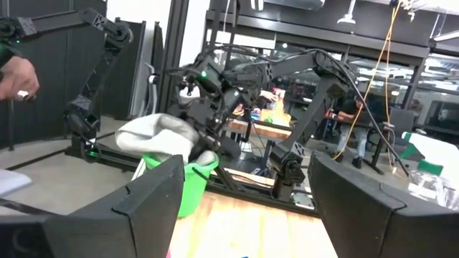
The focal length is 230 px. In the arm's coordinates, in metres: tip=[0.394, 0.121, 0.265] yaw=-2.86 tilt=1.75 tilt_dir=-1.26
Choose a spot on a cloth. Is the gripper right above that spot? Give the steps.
Cloth: at (161, 134)
Where the gripper would land: below the image
Offset right in the image ≈ -0.136 m
Offset up in the image ≈ 0.347 m
Image right, in the arm's axes = (cos(yaw), sin(yaw)) = (cos(-2.86), sin(-2.86)) = (-0.961, -0.278)
Image up, in the arm's axes = (-sin(yaw), cos(yaw)) = (0.278, -0.961)
Move = offset right × image right + offset up × image up = -0.136 × (-0.961, -0.278) + 0.347 × (0.278, -0.961) = (0.227, -0.296) m
Target = tip + move = (0.394, 0.121) + (0.227, -0.296) = (0.621, -0.175) m
Length of the move = √(0.227² + (-0.296)²) = 0.373 m
Lined up (within 0.02 m)? 0.373 ≥ 0.02, so no
